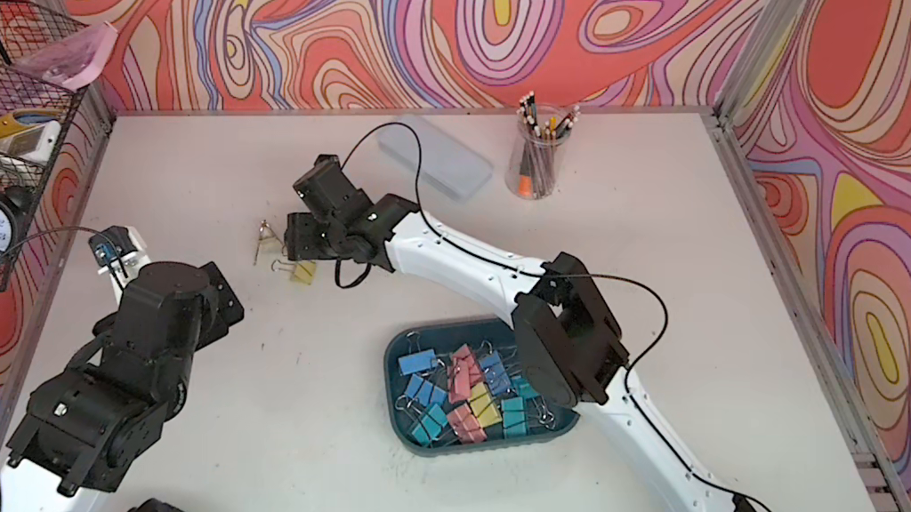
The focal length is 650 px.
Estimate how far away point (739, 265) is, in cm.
103.4
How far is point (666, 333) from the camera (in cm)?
60.6
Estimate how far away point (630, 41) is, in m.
1.157
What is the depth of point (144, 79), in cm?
120.0
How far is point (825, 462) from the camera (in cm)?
88.6
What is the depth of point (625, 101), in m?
1.266
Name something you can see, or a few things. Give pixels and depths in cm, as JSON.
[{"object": "large teal binder clip", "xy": [511, 412], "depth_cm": 85.7}, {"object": "teal binder clip lone", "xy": [430, 427], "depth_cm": 84.1}, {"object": "pink item in basket", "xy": [73, 58], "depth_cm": 78.9}, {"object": "yellow white box in basket", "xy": [31, 132], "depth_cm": 75.9}]
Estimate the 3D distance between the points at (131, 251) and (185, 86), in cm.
67.1
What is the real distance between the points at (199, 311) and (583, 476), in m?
0.563
